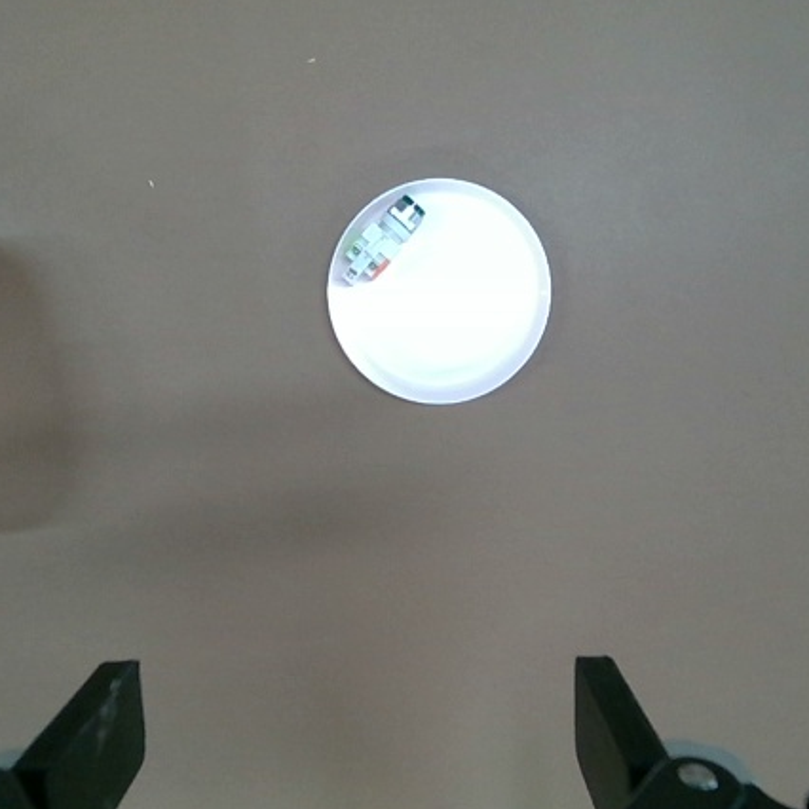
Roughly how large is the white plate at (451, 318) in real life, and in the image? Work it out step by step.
Real size ≈ 18.4 cm
Edge pixels: (438, 179), (438, 403)
Apparent size = 403 − 179 = 224 px
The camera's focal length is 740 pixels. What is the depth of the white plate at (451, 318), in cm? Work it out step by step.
Distance = focal length × real size / apparent size = 740 × 18.4 / 224 = 60.8 cm
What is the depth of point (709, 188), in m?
0.61
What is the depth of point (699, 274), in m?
0.62
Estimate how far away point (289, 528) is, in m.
0.66
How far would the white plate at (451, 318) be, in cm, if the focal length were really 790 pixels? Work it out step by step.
Distance = focal length × real size / apparent size = 790 × 18.4 / 224 = 64.9 cm
